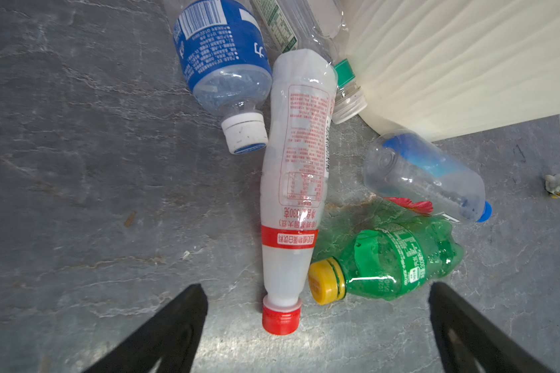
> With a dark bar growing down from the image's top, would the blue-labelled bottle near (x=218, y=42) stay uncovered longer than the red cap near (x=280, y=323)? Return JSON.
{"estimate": "no"}
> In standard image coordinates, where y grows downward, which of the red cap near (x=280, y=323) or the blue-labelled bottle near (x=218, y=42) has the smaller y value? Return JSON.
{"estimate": "the blue-labelled bottle"}
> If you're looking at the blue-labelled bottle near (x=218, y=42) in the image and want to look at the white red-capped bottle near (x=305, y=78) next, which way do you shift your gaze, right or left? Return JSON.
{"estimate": "right"}
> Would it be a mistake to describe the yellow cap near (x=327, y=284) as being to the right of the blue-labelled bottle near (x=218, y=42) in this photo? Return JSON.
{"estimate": "no"}
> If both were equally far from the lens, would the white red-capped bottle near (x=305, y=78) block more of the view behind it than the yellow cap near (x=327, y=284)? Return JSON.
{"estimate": "yes"}
